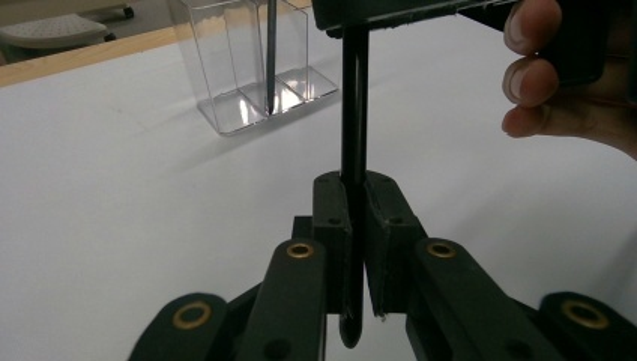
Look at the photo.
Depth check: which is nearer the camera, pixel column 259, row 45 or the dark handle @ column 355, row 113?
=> dark handle @ column 355, row 113
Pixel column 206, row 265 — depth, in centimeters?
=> 19.3
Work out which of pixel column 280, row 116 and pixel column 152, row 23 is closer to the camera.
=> pixel column 280, row 116
